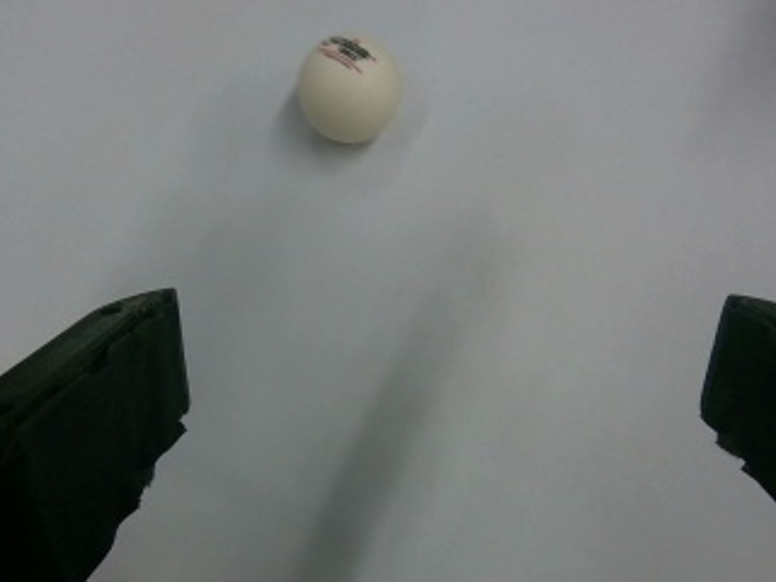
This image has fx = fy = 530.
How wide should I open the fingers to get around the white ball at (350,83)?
About 3.7 cm.

